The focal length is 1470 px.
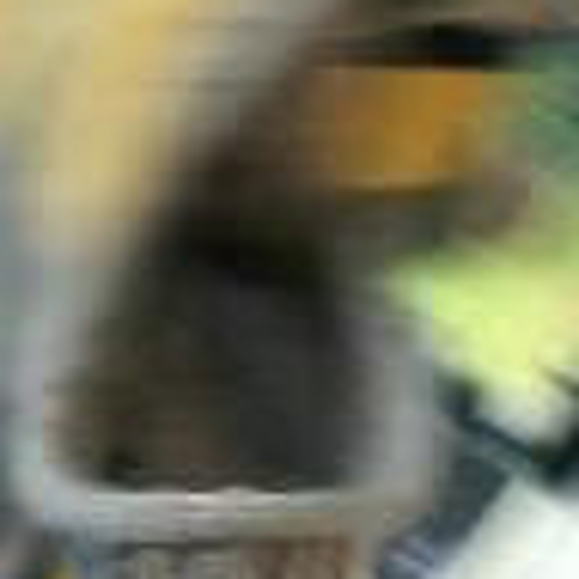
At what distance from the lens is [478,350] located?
594 millimetres

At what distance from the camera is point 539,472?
58.8 cm

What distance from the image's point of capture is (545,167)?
62.5 cm

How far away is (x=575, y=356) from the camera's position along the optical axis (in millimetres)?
608

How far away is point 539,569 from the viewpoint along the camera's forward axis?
0.57 metres

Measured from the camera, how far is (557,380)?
60.2 centimetres

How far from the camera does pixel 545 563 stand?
1.892 ft
